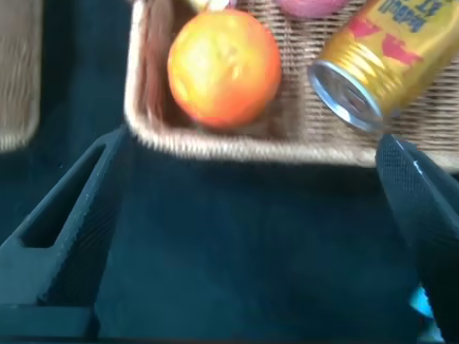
Where along the depth axis is the can at pixel (380, 63), counting from the camera?
=> 19 centimetres
Need depth of the round orange fruit at pixel (225, 53) from the camera.
=> 18 centimetres
Tell me the width of the round orange fruit at pixel (225, 53) in the real world.
=> 7 centimetres
what's the real distance the round orange fruit at pixel (225, 53) to the can at pixel (380, 63)
=> 9 centimetres
